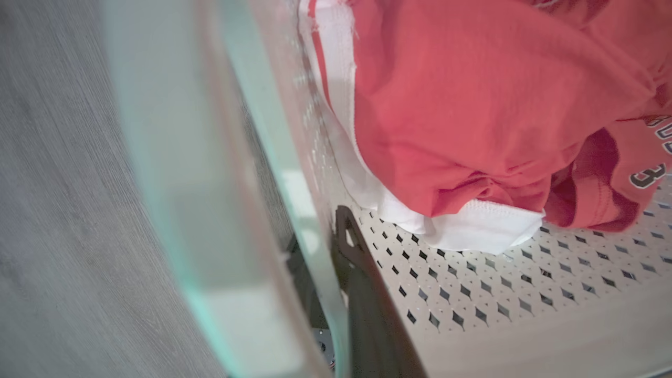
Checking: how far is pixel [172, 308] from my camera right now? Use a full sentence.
The distance between the camera and pixel [172, 308] comes out to 0.434m.

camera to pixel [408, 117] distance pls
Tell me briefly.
Pixel [408, 117] lies at roughly 0.130m from the camera.

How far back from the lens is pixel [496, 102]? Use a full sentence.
The distance between the camera and pixel [496, 102] comes out to 0.130m.

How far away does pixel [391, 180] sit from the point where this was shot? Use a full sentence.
From where the picture was taken, pixel [391, 180] is about 0.147m away.

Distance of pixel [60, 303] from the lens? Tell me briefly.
The distance between the lens and pixel [60, 303] is 0.413m.

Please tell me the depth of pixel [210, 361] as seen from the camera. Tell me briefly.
The camera depth at pixel [210, 361] is 0.475m.

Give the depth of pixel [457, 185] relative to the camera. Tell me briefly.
The camera is separated from pixel [457, 185] by 0.160m.

